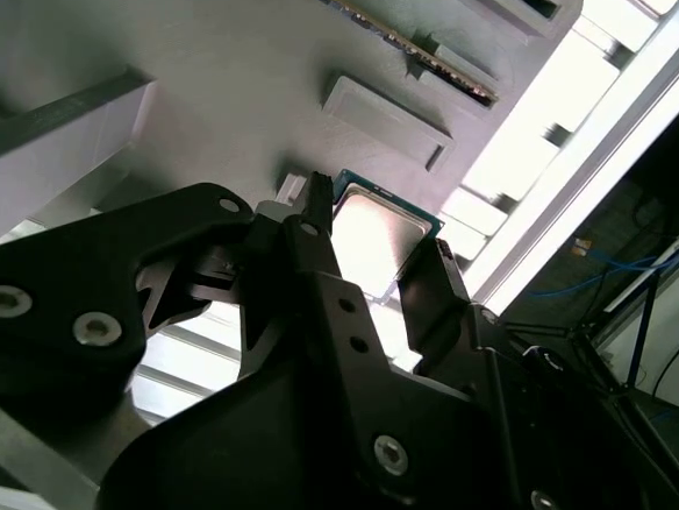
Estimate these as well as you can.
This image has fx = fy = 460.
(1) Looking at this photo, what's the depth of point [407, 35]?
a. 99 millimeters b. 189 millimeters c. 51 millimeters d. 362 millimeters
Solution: b.
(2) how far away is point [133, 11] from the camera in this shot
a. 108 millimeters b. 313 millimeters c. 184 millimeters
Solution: c.
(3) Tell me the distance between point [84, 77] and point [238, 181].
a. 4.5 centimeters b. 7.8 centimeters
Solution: b.
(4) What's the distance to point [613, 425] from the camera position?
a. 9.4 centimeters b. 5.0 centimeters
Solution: a.
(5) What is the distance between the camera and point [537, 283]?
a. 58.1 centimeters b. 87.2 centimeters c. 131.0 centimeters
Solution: c.
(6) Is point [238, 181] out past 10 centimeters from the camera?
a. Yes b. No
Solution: a.
